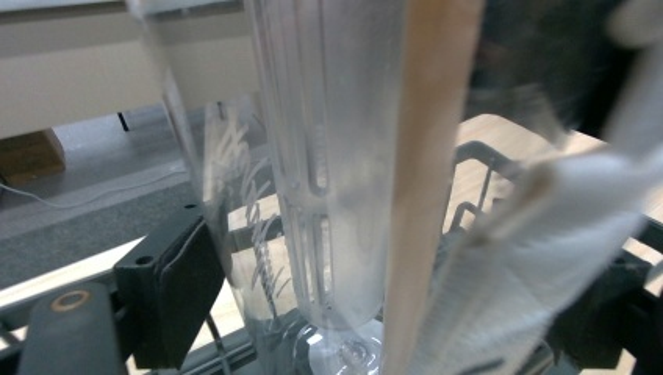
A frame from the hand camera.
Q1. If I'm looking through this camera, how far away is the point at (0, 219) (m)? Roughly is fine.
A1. Looks like 1.3 m.

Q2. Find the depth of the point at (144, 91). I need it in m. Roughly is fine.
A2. Estimated at 1.3 m.

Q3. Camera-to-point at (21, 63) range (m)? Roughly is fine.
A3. I'd say 1.1 m.

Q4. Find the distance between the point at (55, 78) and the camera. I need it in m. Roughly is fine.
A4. That's 1.2 m.

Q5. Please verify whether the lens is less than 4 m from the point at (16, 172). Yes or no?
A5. yes

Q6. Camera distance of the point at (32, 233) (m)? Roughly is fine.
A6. That's 1.2 m.

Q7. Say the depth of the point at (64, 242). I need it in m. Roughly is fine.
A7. 1.2 m from the camera.

